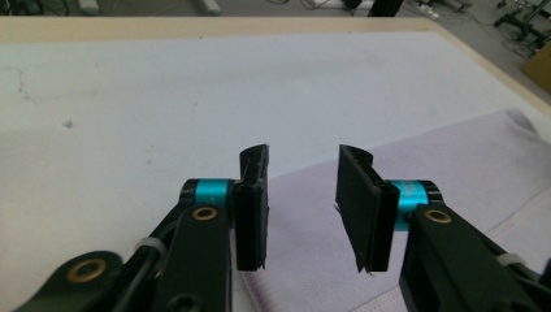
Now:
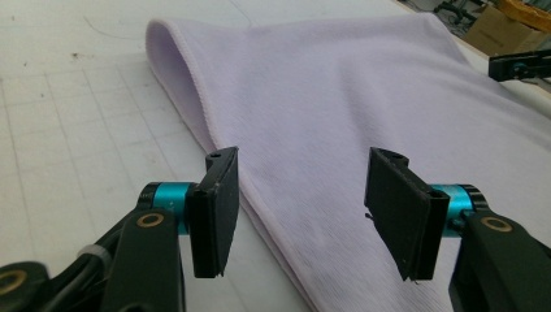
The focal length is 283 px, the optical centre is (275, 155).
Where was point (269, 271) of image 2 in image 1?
out of view
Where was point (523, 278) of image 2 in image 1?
on the gripper
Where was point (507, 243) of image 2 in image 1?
on the gripper
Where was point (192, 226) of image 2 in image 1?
on the gripper
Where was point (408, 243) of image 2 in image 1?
on the gripper
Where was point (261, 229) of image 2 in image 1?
out of view
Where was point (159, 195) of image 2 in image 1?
on the gripper
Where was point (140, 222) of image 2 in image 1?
on the gripper
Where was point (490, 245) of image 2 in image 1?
on the gripper
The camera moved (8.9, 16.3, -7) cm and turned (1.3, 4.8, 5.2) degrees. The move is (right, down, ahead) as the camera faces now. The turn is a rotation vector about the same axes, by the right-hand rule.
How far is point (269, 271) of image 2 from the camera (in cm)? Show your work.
Same point in image 1: out of view, so can't triangulate
Estimated depth ≈ 12.6 cm
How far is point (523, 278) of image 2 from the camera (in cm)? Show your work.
Same point in image 1: it moves with the camera, so can't triangulate
Estimated depth ≈ 5.1 cm
